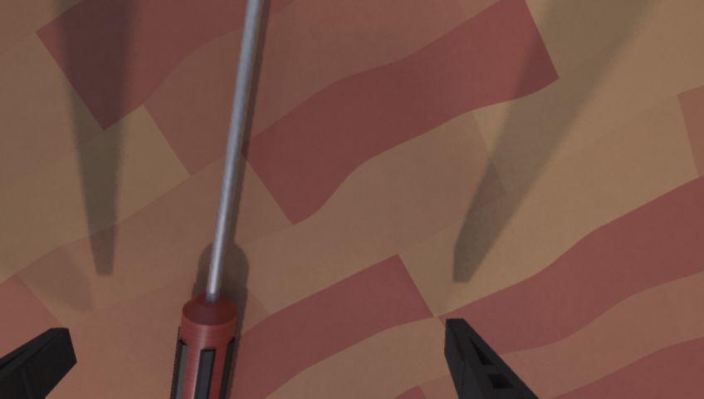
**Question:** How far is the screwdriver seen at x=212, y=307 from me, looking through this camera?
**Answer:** The camera is 10.7cm from the screwdriver seen at x=212, y=307.

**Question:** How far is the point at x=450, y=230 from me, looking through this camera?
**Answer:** The camera is 11.1cm from the point at x=450, y=230.

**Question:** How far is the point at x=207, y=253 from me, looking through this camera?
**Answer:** The camera is 11.5cm from the point at x=207, y=253.

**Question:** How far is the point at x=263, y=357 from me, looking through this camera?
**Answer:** The camera is 12.4cm from the point at x=263, y=357.

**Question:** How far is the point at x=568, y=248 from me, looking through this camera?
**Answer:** The camera is 11.2cm from the point at x=568, y=248.

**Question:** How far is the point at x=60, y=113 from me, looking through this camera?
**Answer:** The camera is 10.5cm from the point at x=60, y=113.

